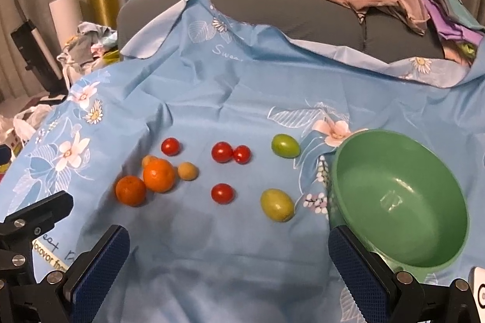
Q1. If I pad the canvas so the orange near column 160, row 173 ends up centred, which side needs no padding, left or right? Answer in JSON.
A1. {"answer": "right"}

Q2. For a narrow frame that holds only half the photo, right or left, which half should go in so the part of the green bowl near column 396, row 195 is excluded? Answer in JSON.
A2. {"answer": "left"}

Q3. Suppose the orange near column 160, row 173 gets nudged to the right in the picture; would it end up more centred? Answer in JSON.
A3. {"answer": "yes"}

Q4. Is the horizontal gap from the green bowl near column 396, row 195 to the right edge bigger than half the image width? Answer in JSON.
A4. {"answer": "no"}

